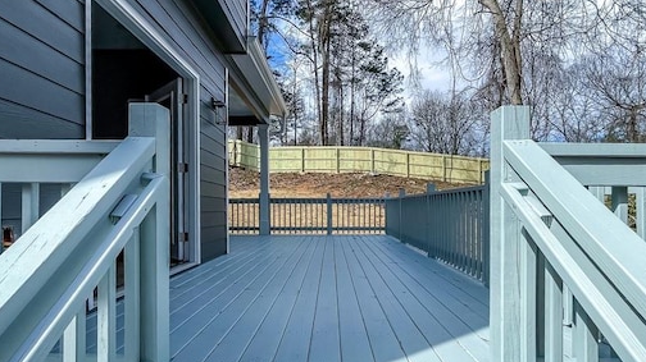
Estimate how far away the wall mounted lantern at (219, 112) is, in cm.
585.5
